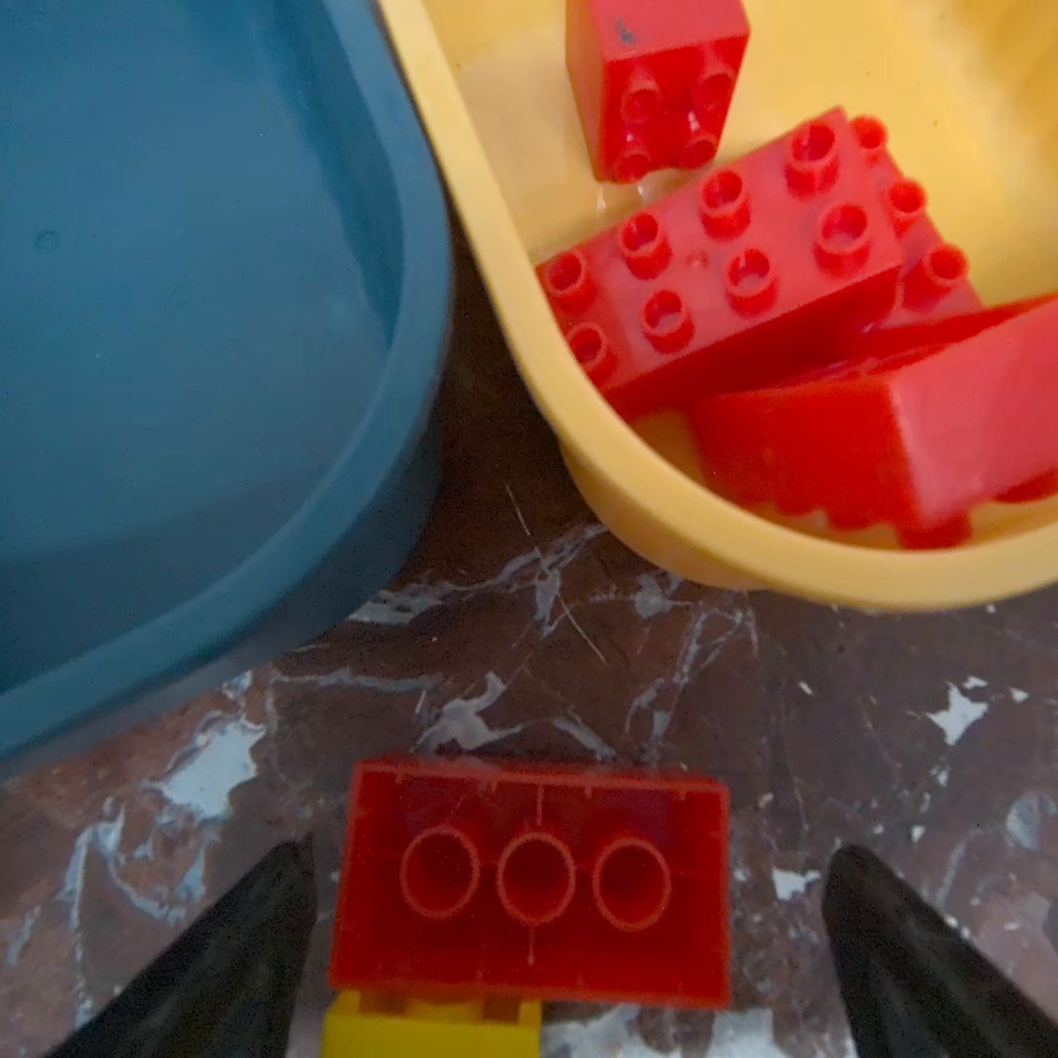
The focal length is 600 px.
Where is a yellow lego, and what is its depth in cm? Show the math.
Location: (375, 1026)
Edge pixels: (324, 1024), (540, 1024)
Size in the image = 540 - 324 = 216 px
True size ≈ 3.1 cm
Depth = focal length × true size / size in the image = 600 × 3.1 / 216 = 8.6 cm
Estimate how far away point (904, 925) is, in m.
0.07
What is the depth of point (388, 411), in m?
0.07
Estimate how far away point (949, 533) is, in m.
0.08
